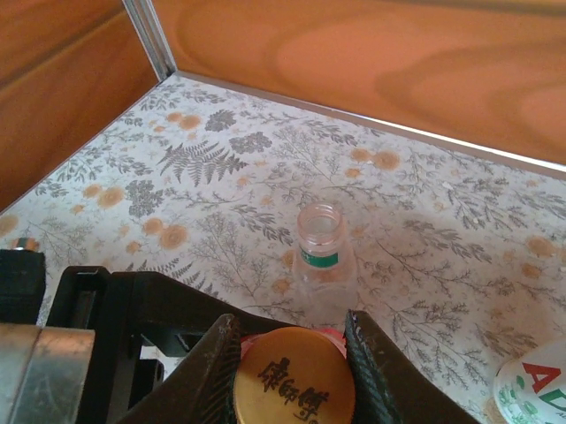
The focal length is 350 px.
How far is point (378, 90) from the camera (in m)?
0.562
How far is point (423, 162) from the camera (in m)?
0.505
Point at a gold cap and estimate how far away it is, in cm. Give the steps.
Pixel: (294, 375)
Edge pixels: (236, 375), (351, 375)
Apparent size = 351 - 236 = 115 px
Actual size ~ 2.7 cm
Depth = focal length * actual size / apparent size = 350 * 2.7 / 115 = 8.2 cm
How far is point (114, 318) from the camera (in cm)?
11.9
